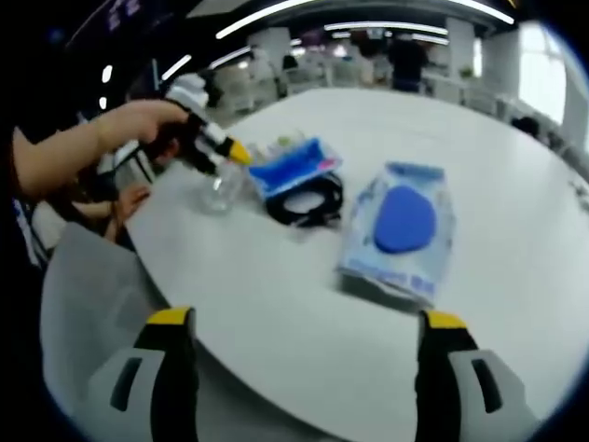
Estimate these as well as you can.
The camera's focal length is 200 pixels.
| depth reading for pixel (265, 310) | 0.18 m. |
| pixel (378, 296) z distance from camera | 0.17 m. |
| pixel (308, 112) distance to camera | 0.62 m. |
| farther-by pixel (315, 134) vs pixel (376, 240) | 0.25 m. |
| measured depth of pixel (449, 104) | 0.59 m. |
